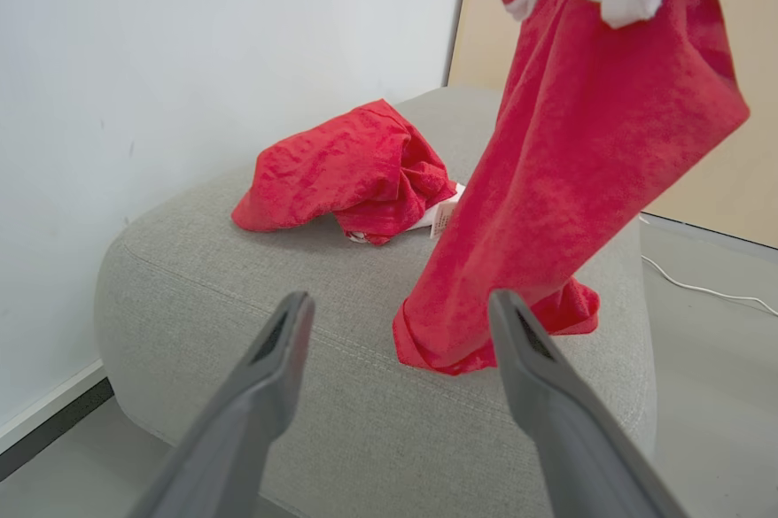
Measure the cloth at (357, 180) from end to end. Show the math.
Actual size ~ 19.4 cm
Endpoints: (247, 229), (432, 148)
Apparent size = sqrt((432 - 247)**2 + (229 - 148)**2) = 202 px
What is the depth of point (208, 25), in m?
0.597
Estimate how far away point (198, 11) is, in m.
0.577
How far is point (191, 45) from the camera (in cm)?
58.6
